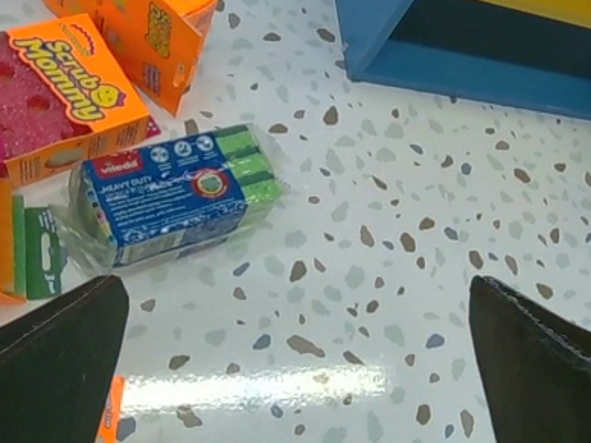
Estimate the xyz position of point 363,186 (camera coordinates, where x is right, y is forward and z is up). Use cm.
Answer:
(6.1, 53.2, 3.2)

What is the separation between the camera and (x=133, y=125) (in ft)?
1.449

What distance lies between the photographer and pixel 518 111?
653 millimetres

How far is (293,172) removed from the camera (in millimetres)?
513

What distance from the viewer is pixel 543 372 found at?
0.325ft

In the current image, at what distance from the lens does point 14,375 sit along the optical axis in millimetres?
97

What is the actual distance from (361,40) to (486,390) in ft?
1.560

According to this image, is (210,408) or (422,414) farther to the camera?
(422,414)

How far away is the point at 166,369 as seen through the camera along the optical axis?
1.345 feet

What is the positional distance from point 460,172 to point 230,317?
28.0 centimetres

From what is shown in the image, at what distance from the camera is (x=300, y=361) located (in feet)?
1.454

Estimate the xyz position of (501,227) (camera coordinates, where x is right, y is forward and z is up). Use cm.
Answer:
(20.1, 56.8, -0.6)

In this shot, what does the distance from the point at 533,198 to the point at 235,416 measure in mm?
377

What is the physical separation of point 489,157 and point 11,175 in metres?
0.440

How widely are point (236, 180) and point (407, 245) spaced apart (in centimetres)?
18.6

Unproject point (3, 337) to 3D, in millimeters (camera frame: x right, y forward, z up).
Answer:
(-49, 104, -20)

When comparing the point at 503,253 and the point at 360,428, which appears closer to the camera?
the point at 360,428

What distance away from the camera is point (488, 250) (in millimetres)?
550

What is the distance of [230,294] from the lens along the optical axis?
1.468ft

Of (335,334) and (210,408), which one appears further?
(335,334)

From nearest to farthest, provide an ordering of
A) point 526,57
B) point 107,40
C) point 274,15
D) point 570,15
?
point 107,40
point 570,15
point 274,15
point 526,57

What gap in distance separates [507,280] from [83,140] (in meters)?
0.383

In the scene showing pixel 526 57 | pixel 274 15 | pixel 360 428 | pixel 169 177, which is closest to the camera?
pixel 169 177
